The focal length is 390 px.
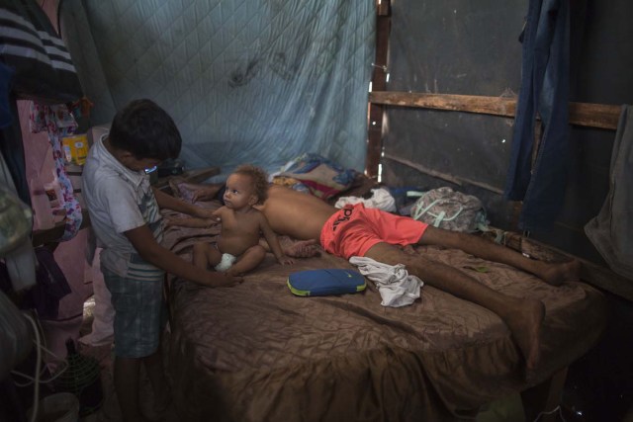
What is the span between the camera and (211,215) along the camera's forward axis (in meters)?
2.48

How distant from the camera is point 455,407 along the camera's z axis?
5.20 ft

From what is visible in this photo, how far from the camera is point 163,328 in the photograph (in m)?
2.09

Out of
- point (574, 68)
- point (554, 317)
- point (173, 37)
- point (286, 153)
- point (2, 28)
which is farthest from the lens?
point (286, 153)

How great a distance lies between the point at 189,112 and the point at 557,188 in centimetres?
332

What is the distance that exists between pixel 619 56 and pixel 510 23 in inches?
33.0

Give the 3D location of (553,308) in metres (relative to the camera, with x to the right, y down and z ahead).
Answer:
(1.14, 0.47, 1.86)

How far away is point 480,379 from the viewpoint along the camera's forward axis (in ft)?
5.36

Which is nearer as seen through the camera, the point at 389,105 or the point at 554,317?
the point at 554,317

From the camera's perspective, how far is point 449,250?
2510mm

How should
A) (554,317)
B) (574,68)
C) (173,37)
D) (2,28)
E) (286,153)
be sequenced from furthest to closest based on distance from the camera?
(286,153) → (173,37) → (574,68) → (554,317) → (2,28)

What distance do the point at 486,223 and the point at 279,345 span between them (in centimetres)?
196

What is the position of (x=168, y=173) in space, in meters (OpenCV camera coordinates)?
(-1.47, -0.37, 3.83)

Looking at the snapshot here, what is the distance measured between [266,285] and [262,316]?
13.2 inches

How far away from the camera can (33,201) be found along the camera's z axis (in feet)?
6.57

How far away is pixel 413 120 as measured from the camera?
151 inches

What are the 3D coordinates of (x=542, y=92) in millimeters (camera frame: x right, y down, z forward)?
(1273, -669, 2180)

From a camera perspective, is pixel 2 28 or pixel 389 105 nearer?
pixel 2 28

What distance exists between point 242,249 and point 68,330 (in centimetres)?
132

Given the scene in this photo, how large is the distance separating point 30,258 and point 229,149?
124 inches

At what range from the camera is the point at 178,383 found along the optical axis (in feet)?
5.11

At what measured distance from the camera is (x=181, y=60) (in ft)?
12.4
